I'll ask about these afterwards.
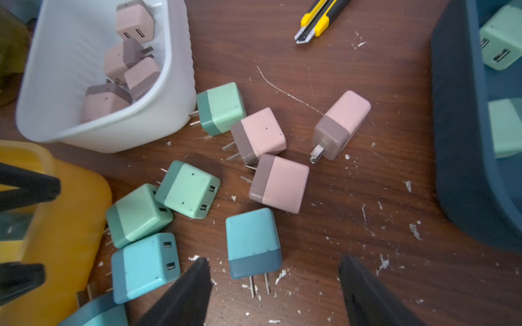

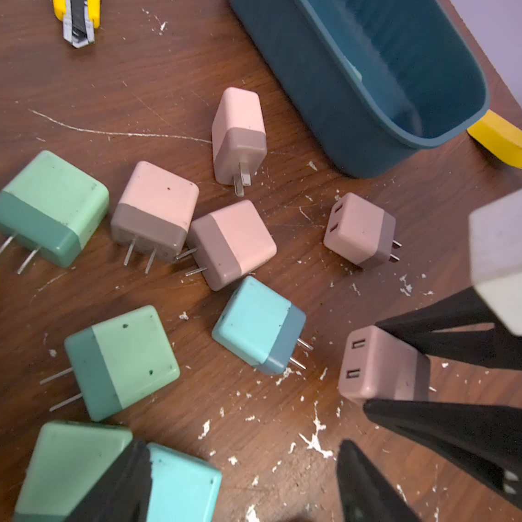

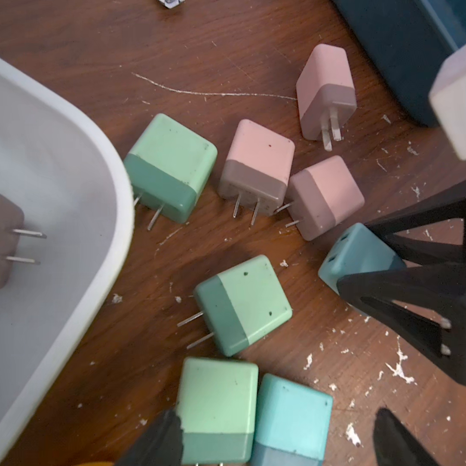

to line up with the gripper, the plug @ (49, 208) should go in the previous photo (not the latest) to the right.
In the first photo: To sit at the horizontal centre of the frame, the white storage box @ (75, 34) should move right.
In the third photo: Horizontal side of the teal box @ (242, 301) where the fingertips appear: right
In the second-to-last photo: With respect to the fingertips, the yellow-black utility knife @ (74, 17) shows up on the left side of the frame.
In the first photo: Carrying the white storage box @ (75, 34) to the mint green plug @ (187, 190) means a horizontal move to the right in the frame.
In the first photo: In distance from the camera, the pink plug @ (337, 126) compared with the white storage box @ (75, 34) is closer.
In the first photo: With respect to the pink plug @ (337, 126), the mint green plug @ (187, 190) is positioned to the left in the frame.
